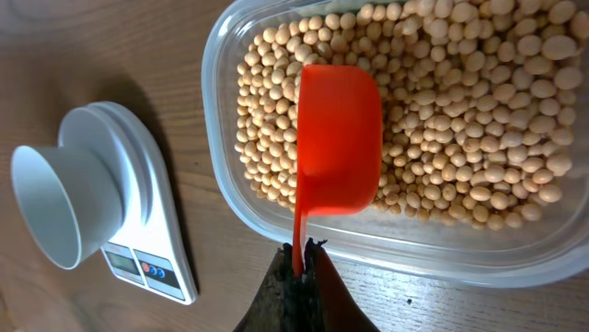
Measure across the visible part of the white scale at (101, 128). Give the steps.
Real size ≈ 22.2 cm
Edge pixels: (91, 103), (170, 299)
Size in the image = √((170 - 91)² + (299 - 103)²) = 211 px
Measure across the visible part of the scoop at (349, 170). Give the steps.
Real size ≈ 2.9 cm
Edge pixels: (297, 169), (379, 172)
Size in the image = √((379 - 297)² + (172 - 169)²) = 82 px
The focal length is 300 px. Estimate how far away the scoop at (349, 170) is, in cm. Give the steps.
Depth = focal length · real size / size in the image = 300 · 2.9 / 82 = 10.6 cm
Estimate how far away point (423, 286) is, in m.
0.19
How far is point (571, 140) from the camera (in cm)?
9.8
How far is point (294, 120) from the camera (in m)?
0.15
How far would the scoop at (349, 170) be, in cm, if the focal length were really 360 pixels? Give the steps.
Depth = focal length · real size / size in the image = 360 · 2.9 / 82 = 12.7 cm
